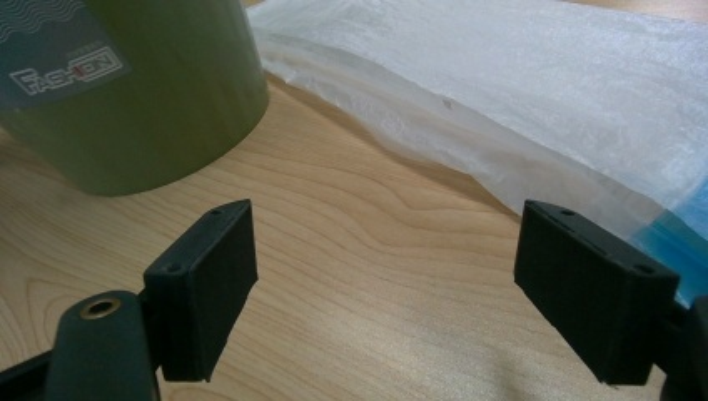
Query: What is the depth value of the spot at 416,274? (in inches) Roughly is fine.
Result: Somewhere near 6in.
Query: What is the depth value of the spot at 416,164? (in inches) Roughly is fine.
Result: Somewhere near 8in.
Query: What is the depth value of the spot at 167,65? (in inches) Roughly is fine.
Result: Somewhere near 8in.
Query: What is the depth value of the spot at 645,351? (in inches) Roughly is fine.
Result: Somewhere near 3in.
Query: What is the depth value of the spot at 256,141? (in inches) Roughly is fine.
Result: Somewhere near 10in.
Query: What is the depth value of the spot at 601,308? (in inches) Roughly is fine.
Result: Somewhere near 3in.
